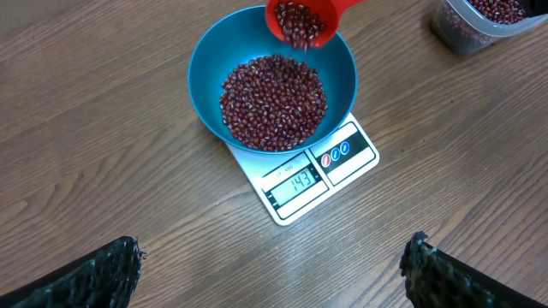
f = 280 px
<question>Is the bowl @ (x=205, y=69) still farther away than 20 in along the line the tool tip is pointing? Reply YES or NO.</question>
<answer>NO</answer>
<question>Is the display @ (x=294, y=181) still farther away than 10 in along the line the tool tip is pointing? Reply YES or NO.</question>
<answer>NO</answer>
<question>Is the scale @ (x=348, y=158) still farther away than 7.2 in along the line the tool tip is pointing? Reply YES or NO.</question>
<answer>YES</answer>
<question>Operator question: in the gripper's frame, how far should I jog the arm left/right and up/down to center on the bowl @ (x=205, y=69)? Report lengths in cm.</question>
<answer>left 7.5 cm, then up 2.3 cm</answer>
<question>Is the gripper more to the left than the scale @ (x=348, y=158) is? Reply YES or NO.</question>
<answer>YES</answer>
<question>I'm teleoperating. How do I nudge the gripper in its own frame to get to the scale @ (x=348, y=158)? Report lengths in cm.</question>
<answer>right 8.9 cm, then down 8.1 cm, then forward 23.3 cm</answer>
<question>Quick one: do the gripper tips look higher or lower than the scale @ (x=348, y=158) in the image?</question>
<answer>lower</answer>
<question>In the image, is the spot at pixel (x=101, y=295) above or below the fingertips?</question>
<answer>below</answer>
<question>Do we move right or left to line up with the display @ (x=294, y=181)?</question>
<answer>right</answer>
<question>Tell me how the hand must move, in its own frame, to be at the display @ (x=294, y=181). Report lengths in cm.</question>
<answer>right 2.4 cm, then down 10.2 cm, then forward 21.2 cm</answer>
